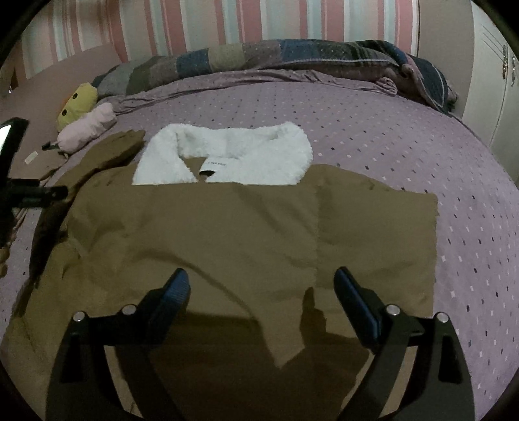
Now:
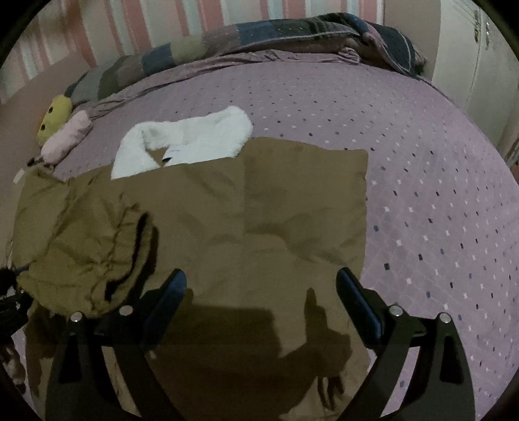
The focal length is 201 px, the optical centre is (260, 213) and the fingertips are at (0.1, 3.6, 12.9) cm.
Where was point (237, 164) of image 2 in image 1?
[309, 196]
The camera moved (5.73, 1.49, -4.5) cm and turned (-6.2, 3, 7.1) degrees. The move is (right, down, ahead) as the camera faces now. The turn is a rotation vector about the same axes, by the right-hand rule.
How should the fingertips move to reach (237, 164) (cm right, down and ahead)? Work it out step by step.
Match in image 1: (309, 196)
Lens distortion: small
With the camera's turn undone = (309, 196) rotated by (6.2, -3, -7.1) degrees = (295, 169)
Shift in x = 295 - 237 = 58 px
Pixels from centre = 295 - 260 = 35 px
Depth = (focal length × move right - pixels from centre × move ahead) / shift = (201 × 5.73 - 35 × (-4.5)) / 58 = (1151.73 - (-157.5)) / 58 = 1309.23 / 58 = 22.6 cm
Right of the camera = (x - centre x) × depth / focal length = (237 - 260) × 22.6 / 201 = -2.6 cm
Down from the camera = (y - centre y) × depth / focal length = (164 - 213) × 22.6 / 201 = -5.5 cm
Offset = (right, down, depth) - fingertips = (-2.6, -5.5, 22.6) - (0.1, 3.6, 12.9) = (-2.7, -9.1, 9.7) cm
Between the fingers? no
